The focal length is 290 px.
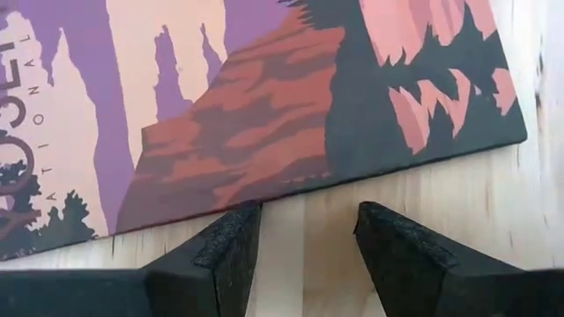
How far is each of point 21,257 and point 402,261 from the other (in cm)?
14.7

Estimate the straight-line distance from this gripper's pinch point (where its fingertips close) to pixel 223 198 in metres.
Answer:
0.034

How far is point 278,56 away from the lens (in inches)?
4.51

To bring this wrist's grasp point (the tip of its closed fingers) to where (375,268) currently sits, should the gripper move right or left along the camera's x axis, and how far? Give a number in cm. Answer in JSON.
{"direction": "right", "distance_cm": 1.9}

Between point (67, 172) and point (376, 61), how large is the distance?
13.4 cm

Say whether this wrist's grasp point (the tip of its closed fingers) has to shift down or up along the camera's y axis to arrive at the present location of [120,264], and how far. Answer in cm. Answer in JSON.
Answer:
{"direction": "down", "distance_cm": 2.2}

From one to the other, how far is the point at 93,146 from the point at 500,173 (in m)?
0.159

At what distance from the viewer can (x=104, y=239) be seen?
114mm

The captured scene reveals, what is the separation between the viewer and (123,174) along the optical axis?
0.115 m

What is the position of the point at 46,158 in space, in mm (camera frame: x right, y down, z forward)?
(-101, -1, 120)

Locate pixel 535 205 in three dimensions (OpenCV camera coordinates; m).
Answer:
(0.089, 0.016, 0.100)

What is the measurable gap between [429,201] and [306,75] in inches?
2.61

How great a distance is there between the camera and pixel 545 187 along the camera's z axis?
0.330ft

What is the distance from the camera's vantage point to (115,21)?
0.406ft

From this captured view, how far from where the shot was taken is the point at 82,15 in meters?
0.126

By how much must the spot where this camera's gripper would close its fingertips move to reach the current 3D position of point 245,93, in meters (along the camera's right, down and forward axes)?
(-0.026, -0.046, 0.005)

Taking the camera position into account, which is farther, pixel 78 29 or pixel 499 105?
pixel 78 29

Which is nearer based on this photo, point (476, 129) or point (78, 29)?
point (476, 129)

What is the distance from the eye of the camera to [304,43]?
0.114m

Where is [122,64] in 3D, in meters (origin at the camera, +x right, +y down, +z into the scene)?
(-0.069, -0.041, 0.121)

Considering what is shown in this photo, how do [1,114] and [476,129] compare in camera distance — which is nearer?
[476,129]

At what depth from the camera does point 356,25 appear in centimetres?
11.3

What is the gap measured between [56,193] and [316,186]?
0.107 m

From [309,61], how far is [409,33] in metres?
0.040

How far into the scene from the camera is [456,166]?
4.10 inches
